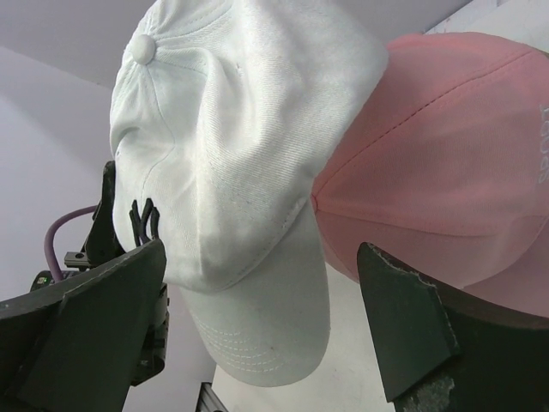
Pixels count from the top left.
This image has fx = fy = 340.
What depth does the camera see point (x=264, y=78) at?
129 mm
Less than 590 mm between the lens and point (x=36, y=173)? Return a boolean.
false
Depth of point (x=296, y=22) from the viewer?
137 mm
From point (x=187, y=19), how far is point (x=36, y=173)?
879 mm
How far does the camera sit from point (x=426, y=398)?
84 mm
